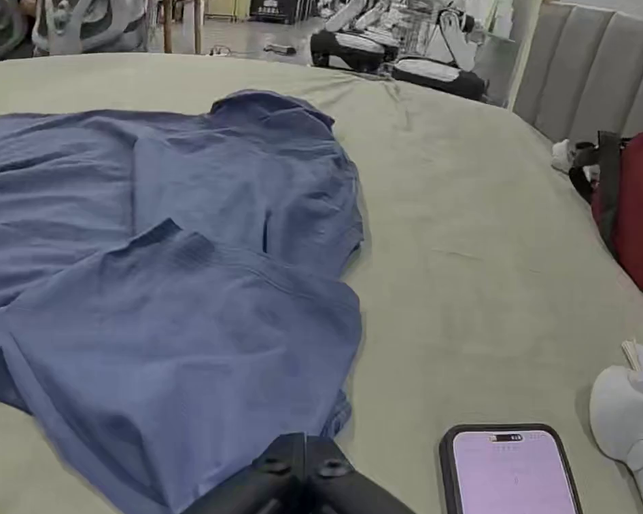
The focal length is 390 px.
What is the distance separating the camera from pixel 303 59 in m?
3.716

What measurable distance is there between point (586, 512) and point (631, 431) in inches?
2.69

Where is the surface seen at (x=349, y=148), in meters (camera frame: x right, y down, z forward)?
(0.037, -0.144, 0.499)

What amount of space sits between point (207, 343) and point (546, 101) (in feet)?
3.126

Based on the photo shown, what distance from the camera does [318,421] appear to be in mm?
185

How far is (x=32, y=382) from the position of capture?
16.3 cm

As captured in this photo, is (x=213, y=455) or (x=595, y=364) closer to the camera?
(x=213, y=455)

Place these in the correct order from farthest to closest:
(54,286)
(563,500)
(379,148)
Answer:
(379,148) → (54,286) → (563,500)

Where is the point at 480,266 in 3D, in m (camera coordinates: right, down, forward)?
(0.144, 0.008, 0.331)

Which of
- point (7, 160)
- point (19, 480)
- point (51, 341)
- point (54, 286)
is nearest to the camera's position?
point (19, 480)

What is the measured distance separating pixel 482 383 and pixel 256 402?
14.4cm

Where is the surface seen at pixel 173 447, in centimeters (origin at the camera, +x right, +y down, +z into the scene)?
(-6.8, 8.8, 15.7)

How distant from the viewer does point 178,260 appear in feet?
0.835

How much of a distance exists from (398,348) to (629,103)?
2.186 ft

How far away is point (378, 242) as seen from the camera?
1.101 ft

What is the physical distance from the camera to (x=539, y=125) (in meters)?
0.832

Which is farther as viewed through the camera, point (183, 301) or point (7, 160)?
point (7, 160)

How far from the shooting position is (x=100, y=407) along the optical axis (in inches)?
6.30

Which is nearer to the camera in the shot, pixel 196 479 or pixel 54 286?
pixel 196 479

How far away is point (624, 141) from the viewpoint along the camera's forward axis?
43.7 cm

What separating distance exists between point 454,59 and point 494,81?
575 mm

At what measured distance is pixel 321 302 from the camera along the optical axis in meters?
0.249

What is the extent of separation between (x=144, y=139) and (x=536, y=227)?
459mm
